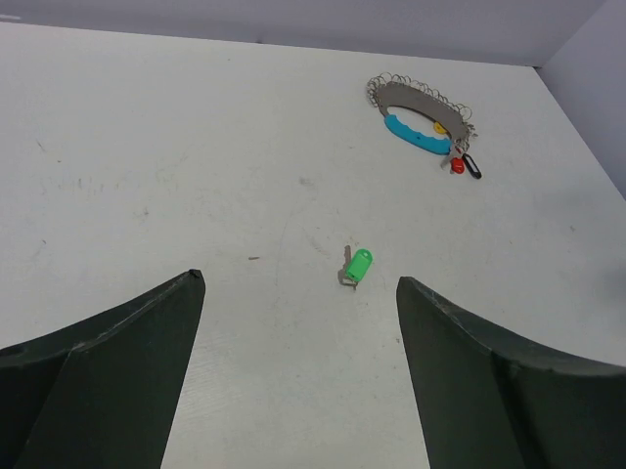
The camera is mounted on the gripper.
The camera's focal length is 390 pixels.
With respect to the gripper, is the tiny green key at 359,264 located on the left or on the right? Right.
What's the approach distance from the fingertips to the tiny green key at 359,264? 18.4 cm.
